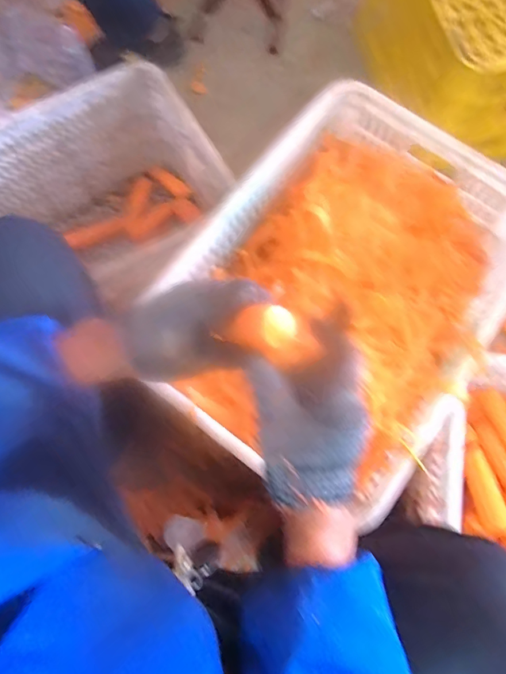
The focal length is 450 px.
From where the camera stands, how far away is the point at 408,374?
631 millimetres

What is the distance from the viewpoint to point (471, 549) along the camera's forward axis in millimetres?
420

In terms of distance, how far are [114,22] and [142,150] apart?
1.150 ft

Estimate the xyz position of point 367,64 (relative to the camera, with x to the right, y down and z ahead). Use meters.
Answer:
(0.328, -0.772, 1.232)

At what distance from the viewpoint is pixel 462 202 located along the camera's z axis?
0.797 metres

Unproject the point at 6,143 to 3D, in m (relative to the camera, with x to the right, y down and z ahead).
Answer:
(-0.435, -0.345, 0.803)

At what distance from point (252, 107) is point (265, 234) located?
605 millimetres

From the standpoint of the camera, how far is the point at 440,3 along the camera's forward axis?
890 mm

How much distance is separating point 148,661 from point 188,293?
24.3cm

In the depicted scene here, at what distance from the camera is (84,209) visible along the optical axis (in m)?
1.017

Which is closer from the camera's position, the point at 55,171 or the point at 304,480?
the point at 304,480

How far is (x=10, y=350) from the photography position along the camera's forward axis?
36.8 cm

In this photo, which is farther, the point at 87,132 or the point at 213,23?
the point at 213,23

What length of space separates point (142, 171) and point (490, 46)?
0.746m

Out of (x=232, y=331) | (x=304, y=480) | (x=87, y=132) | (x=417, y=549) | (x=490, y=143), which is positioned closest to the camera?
(x=304, y=480)

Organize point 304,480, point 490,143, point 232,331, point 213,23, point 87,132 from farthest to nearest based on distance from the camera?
point 213,23, point 490,143, point 87,132, point 232,331, point 304,480

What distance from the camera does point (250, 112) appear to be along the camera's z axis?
1.175m

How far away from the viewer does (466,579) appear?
401 millimetres

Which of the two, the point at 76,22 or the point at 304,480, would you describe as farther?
the point at 76,22

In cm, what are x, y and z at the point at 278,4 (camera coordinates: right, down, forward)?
(7.4, -93.4, 122.9)

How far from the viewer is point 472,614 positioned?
1.248 feet

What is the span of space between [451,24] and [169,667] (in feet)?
3.612

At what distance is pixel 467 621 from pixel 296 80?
127.0cm
